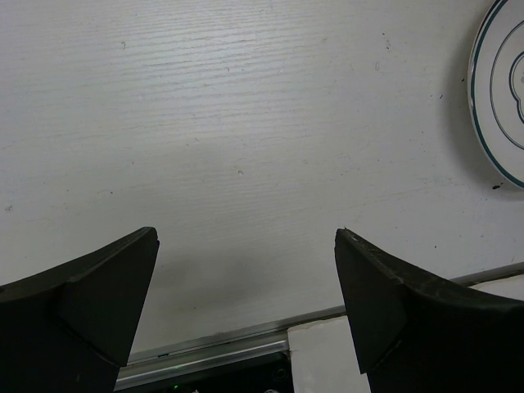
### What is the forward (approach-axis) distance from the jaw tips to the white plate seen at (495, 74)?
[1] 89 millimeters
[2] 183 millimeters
[2] 183 millimeters

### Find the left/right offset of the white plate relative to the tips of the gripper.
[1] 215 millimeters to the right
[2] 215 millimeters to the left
[1] 215 millimeters to the right

